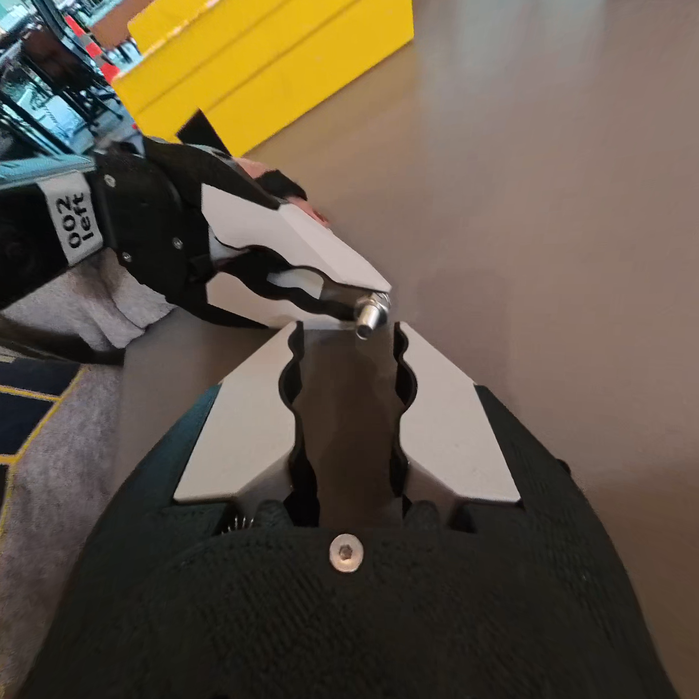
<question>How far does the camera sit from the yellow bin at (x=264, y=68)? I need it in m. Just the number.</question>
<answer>0.273</answer>
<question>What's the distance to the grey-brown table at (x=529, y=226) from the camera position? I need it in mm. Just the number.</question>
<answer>167</answer>
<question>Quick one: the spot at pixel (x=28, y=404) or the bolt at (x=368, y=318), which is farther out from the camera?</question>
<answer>spot at pixel (x=28, y=404)</answer>
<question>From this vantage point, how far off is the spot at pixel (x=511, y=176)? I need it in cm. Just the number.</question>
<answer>18.6</answer>
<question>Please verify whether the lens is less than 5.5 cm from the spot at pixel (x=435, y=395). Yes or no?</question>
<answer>no</answer>
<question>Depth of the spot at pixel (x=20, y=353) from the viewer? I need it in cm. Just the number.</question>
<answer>22.4</answer>
